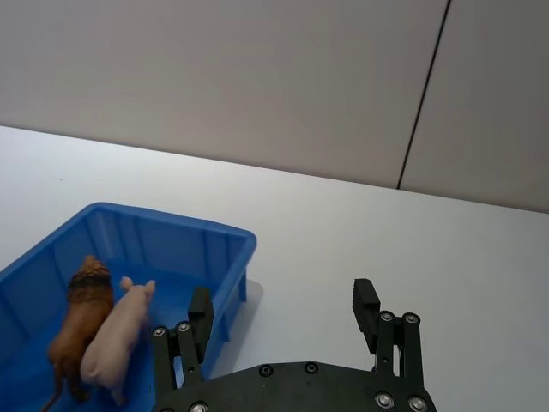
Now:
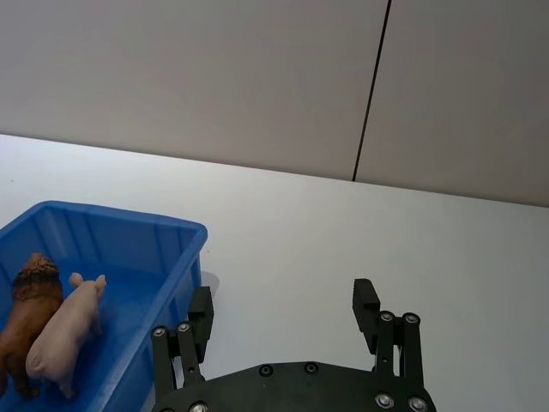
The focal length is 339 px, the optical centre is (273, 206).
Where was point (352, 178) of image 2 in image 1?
[397, 186]
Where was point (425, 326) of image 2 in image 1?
[486, 350]
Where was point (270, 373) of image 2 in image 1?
on the gripper
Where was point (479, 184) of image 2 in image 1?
[538, 196]
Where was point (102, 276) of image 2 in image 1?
[152, 282]
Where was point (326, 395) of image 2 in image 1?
on the gripper
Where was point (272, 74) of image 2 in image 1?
[319, 77]
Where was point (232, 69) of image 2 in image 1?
[278, 72]
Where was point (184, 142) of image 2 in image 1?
[225, 146]
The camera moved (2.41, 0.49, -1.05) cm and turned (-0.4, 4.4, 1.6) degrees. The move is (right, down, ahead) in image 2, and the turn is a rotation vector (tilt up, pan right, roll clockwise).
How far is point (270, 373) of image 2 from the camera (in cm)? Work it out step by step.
In image 1: it moves with the camera, so can't triangulate
Estimated depth ≈ 11.1 cm
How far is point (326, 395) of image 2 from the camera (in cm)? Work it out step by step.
In image 1: it moves with the camera, so can't triangulate
Estimated depth ≈ 10.2 cm
